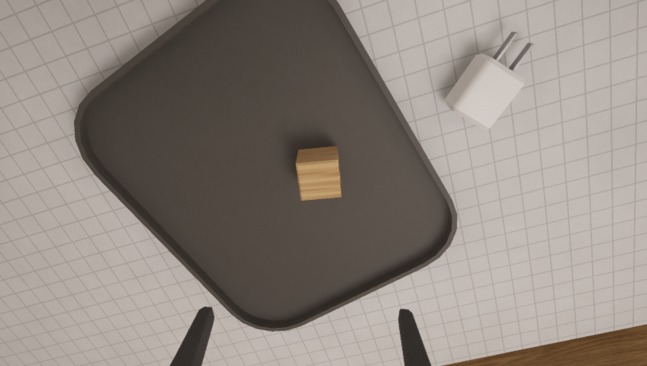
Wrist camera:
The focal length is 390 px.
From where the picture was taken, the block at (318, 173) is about 10.1 inches away.
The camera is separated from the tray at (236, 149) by 11.0 inches.
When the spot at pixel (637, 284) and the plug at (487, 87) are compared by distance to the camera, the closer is the plug at (487, 87).
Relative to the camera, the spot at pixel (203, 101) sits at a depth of 10.4 inches.
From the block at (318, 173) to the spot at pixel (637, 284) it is 11.3 inches.
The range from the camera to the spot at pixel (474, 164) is 11.2 inches.
